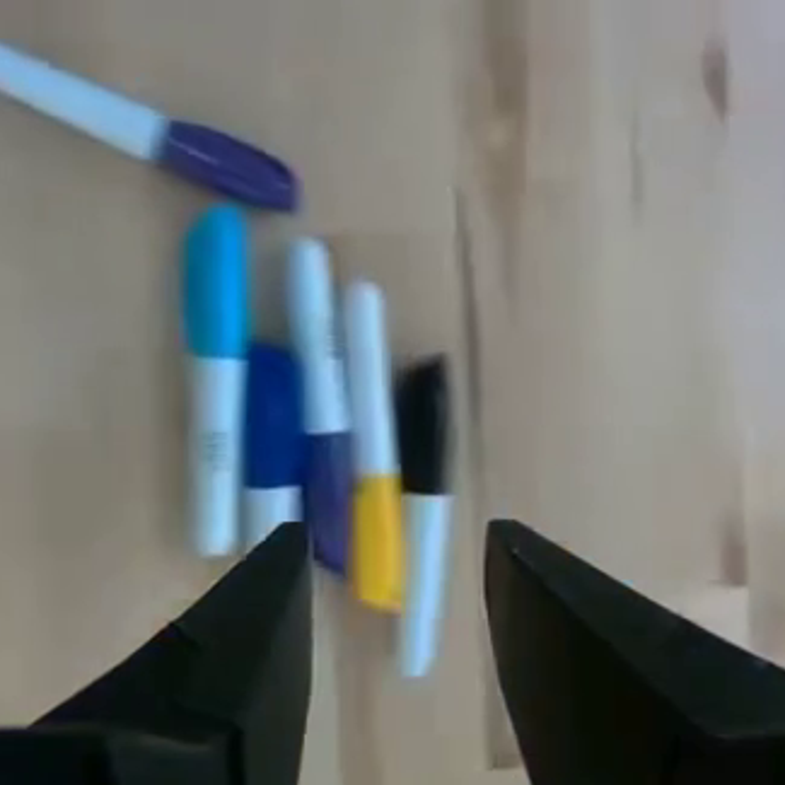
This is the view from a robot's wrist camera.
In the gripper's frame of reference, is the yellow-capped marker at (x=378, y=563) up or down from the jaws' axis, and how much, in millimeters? It's 49 millimetres down in the gripper's frame.
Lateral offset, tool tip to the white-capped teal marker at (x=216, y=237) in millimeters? Probably 41 millimetres left.
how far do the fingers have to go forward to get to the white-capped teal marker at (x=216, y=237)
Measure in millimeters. Close to 104 millimetres.
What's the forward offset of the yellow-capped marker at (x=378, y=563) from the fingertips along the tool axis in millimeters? 86 millimetres forward.
